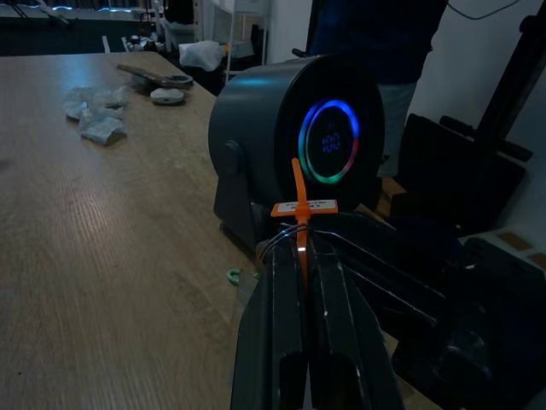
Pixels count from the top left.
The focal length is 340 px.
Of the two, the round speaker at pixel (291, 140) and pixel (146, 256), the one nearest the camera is the round speaker at pixel (291, 140).
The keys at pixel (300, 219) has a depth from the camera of 11.7 cm.
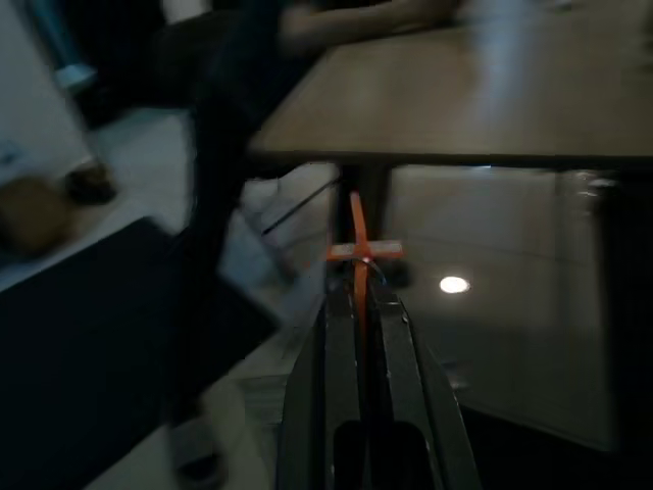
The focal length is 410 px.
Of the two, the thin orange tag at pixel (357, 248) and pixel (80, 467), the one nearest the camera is the thin orange tag at pixel (357, 248).
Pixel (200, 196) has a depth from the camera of 102.9 cm.
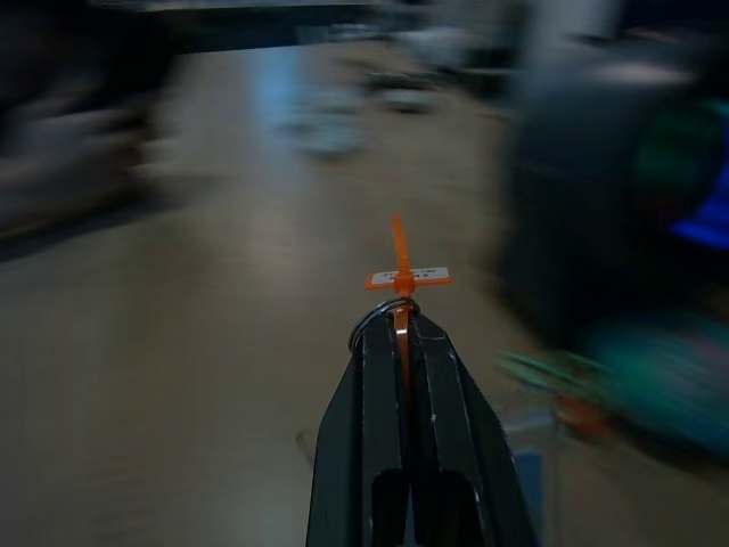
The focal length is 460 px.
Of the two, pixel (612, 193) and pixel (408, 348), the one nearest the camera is pixel (408, 348).
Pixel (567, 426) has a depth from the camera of 24.3 cm.
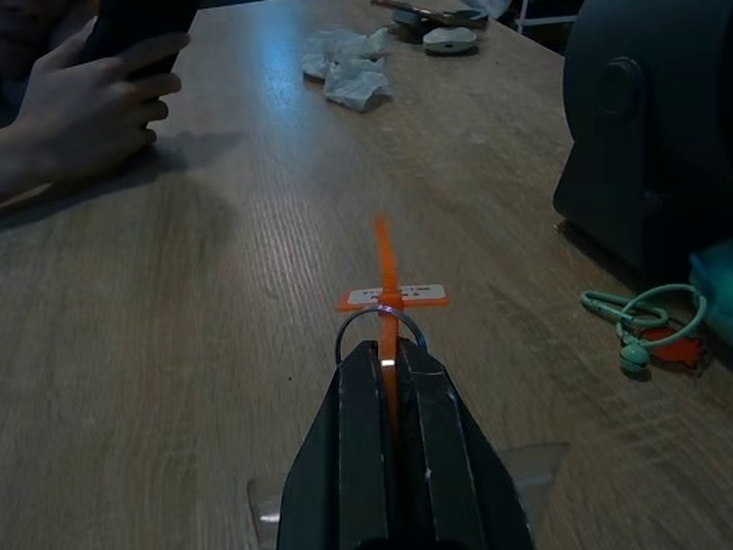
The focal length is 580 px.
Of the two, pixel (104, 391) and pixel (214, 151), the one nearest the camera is pixel (104, 391).
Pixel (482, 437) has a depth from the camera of 8.0 cm.
